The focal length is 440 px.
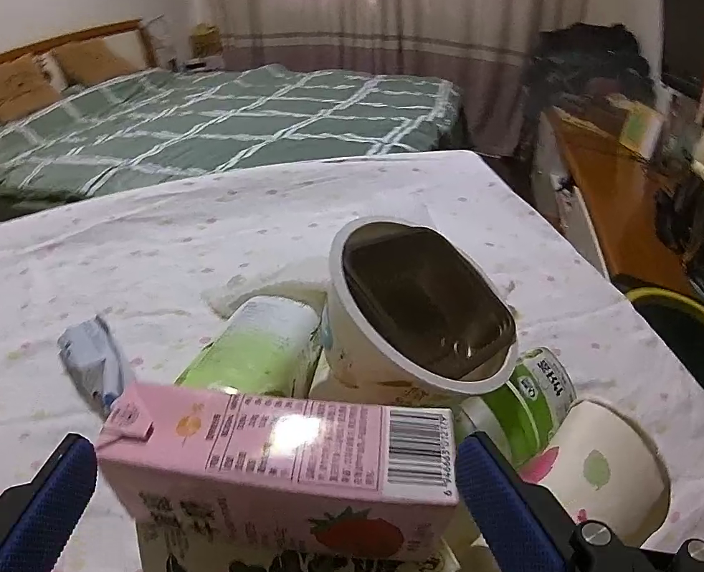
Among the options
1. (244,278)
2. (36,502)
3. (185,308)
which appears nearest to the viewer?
(36,502)

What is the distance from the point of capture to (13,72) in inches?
61.55

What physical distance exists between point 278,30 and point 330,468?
3392 millimetres

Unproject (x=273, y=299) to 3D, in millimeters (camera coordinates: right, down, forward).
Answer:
(-43, 8, 242)

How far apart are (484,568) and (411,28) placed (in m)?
3.134

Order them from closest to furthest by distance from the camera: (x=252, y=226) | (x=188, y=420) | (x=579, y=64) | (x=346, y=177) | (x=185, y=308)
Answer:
(x=188, y=420)
(x=185, y=308)
(x=252, y=226)
(x=346, y=177)
(x=579, y=64)

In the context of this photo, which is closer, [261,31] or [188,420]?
[188,420]

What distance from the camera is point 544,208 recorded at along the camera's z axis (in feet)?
5.781

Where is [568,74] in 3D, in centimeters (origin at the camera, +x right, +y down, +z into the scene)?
(115.4, -107.9, 187.9)

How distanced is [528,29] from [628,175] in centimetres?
177.9

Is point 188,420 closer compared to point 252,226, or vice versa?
point 188,420

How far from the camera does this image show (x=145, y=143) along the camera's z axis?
4.157 feet

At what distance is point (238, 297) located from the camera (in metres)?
0.314

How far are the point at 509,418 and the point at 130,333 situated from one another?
0.251m

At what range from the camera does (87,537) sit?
160 mm

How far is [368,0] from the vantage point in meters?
2.600

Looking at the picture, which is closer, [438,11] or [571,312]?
[571,312]

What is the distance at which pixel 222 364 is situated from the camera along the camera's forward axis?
0.194m

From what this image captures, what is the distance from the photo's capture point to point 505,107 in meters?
2.692

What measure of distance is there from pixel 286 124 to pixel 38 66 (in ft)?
5.390

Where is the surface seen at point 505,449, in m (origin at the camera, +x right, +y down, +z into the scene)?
(0.071, 0.070, 0.179)

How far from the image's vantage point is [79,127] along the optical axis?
1.549m

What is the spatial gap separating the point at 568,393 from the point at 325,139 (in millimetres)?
1071
